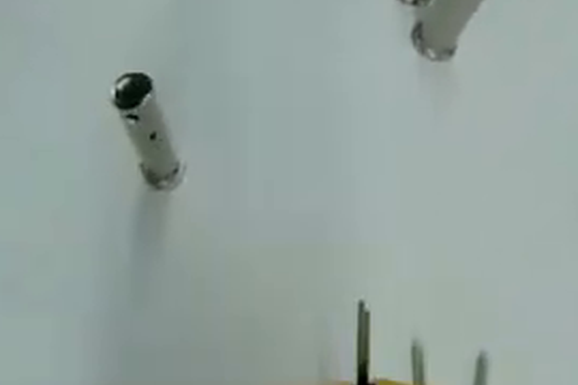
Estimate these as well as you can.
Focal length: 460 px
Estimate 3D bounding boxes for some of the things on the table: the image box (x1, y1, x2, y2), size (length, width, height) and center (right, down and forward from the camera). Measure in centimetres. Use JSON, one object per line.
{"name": "silver metal cylinder", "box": [111, 73, 184, 190], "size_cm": [1.5, 1.4, 6.4], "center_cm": [-4.8, -1.7, 15.6]}

